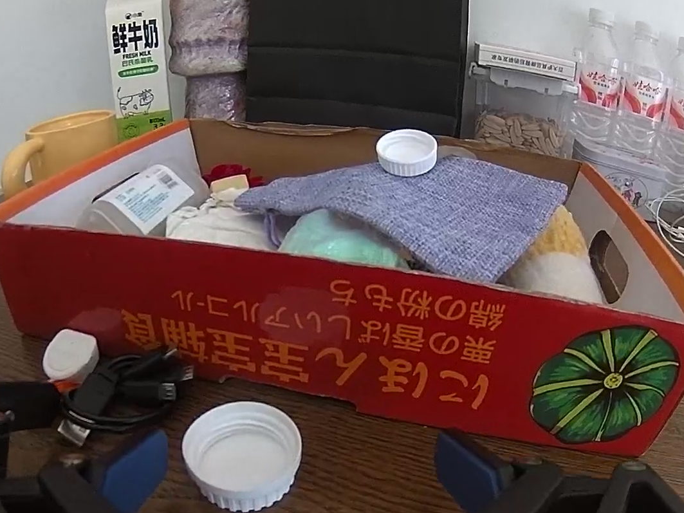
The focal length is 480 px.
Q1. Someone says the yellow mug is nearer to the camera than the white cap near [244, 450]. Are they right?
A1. no

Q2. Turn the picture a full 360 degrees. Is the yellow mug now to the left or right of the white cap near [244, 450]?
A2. left

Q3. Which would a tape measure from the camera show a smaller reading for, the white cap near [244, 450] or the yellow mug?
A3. the white cap

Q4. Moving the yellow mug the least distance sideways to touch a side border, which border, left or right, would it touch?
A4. left

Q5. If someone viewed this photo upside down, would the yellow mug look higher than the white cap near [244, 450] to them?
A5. no

